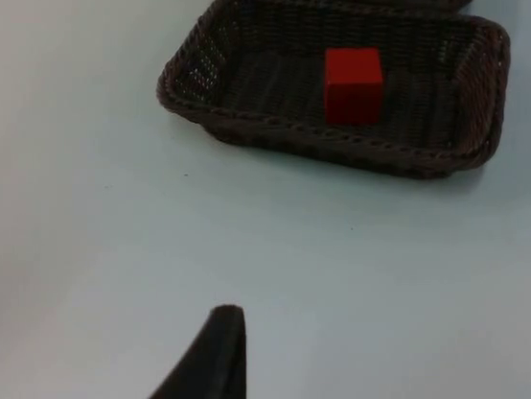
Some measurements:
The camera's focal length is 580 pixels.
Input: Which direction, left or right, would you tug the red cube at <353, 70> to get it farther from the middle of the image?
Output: right
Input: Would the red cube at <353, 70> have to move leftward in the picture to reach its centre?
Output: yes
